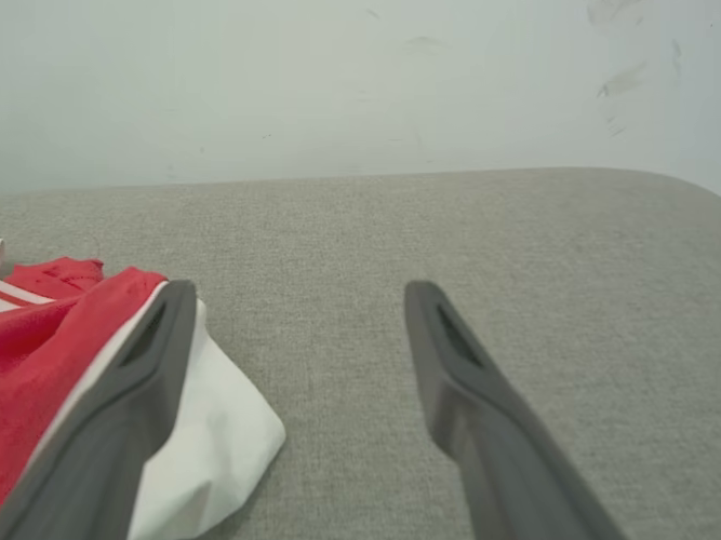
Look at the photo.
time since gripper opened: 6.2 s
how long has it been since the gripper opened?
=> 6.2 s
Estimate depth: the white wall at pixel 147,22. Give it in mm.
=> 474 millimetres
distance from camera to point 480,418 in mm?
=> 80 millimetres
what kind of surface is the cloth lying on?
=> It's lying on a plain grey, fabric-looking surface.
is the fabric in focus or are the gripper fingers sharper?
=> The image is a bit soft overall, and the gripper fingers look blurrier than the fabric.
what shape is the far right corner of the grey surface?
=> It's rounded, curving smoothly instead of coming to a sharp corner.
